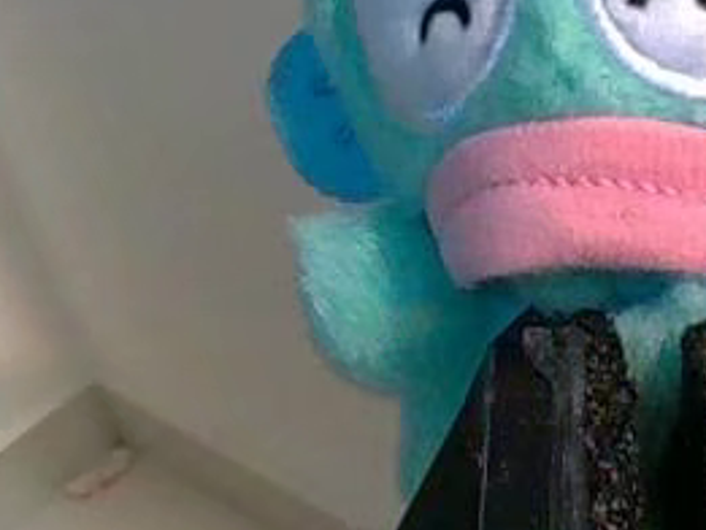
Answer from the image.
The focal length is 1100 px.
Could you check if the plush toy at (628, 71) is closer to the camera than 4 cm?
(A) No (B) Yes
A

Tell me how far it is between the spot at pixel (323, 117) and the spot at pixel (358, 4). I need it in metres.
0.016 m.

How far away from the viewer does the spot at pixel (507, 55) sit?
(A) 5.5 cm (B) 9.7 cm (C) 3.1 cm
B

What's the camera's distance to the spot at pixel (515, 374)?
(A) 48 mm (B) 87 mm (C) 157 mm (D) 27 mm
B

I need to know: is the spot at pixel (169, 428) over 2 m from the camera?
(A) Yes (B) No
B

